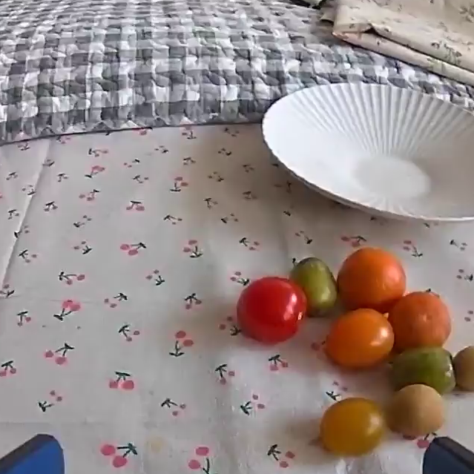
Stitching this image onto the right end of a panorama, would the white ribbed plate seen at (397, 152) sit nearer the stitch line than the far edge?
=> no
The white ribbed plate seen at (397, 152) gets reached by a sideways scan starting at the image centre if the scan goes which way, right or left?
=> right
